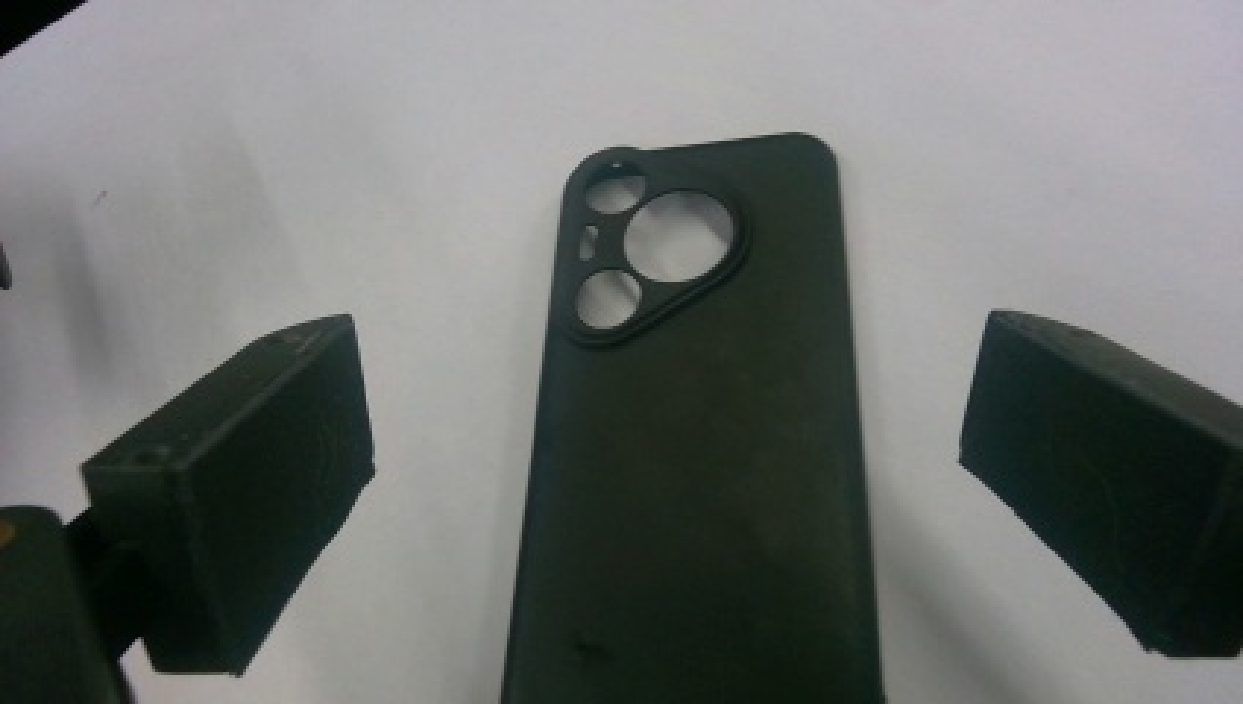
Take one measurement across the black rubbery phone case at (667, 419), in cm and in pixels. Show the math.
Actual size ≈ 7.5 cm
Edge pixels: (537, 419), (857, 419)
Size in the image = 857 − 537 = 320 px
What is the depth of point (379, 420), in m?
0.18
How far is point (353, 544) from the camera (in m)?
0.17
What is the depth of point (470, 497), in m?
0.17
